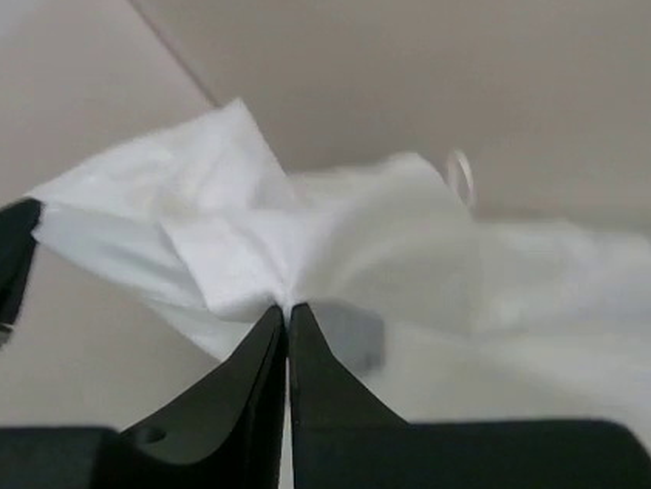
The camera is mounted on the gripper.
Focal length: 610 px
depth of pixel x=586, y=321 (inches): 25.7
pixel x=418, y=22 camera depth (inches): 23.8
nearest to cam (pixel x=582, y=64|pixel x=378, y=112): pixel x=582, y=64
